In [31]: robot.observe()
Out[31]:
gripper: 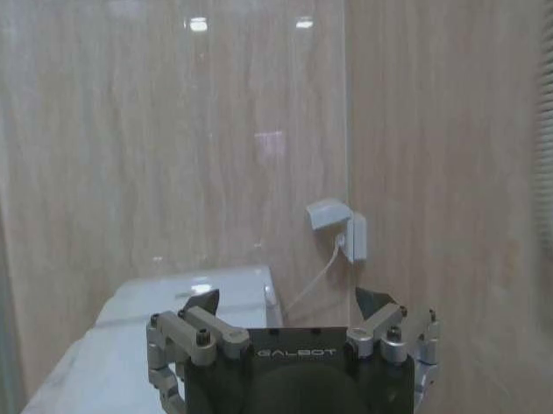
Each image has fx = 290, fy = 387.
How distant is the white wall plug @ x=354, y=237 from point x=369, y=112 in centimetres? approx. 27.1 cm
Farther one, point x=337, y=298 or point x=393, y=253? point x=337, y=298
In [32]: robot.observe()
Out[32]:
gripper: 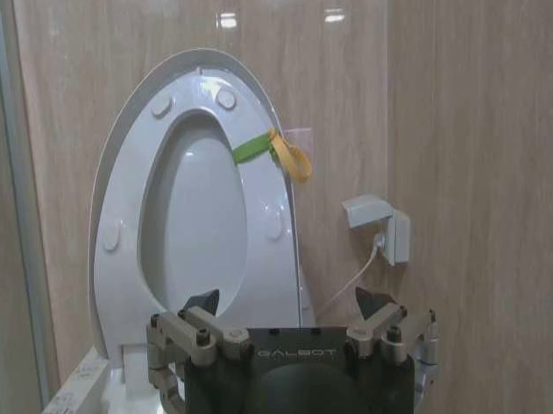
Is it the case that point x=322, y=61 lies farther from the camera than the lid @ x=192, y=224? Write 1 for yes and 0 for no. 1
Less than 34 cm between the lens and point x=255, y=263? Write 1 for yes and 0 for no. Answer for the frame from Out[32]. 0
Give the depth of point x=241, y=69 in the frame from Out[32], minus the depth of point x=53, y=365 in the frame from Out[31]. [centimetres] -26.3 cm
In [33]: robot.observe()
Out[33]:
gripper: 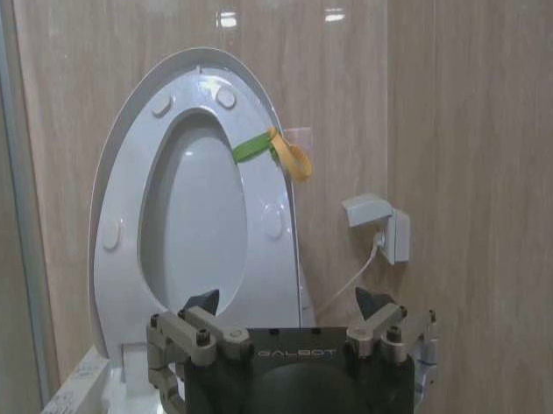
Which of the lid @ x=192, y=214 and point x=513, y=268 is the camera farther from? the lid @ x=192, y=214
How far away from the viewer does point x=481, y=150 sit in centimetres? approx. 48.9 cm
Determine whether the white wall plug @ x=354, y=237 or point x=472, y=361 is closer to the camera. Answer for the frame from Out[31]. point x=472, y=361
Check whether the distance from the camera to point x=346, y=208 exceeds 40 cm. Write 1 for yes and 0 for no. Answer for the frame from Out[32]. 1
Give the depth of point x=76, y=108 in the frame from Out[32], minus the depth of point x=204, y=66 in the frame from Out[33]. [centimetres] 23.4 cm
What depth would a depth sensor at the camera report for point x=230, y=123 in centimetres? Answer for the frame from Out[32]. approx. 54.1 cm
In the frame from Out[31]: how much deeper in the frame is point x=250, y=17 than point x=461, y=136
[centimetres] approx. 39.7 cm
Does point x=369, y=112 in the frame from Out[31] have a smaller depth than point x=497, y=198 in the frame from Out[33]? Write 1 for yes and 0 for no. 0
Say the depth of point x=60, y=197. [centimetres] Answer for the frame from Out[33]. approx. 83.3 cm
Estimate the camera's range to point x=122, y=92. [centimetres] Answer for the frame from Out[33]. approx. 82.1 cm
